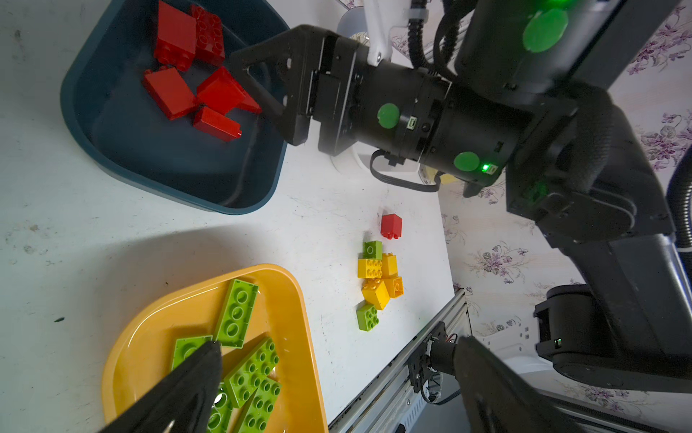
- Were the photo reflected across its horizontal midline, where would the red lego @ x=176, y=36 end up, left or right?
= left
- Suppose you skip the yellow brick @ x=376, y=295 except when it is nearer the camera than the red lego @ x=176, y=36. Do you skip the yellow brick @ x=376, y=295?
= yes
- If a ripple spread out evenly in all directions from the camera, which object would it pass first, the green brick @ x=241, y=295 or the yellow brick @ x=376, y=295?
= the green brick
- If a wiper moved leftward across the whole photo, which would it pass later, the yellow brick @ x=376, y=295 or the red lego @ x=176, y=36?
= the red lego
